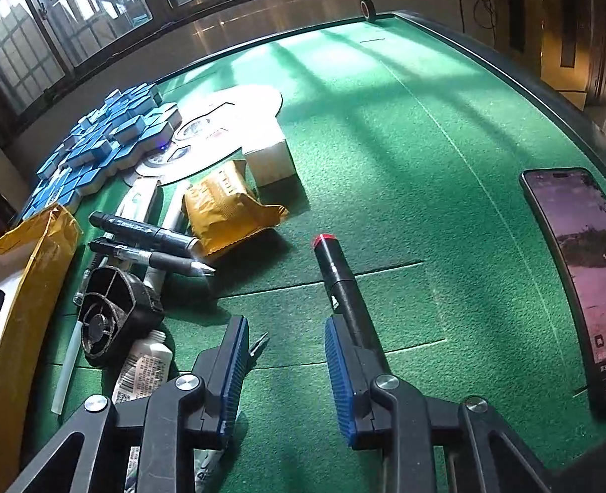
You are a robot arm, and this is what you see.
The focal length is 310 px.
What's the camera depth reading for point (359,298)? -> Approx. 146 millimeters.
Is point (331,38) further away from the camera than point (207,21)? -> No.
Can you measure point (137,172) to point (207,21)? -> Approx. 1190 millimeters.
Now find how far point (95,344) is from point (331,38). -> Approx. 622 millimeters.
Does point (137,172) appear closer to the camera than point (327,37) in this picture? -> Yes.
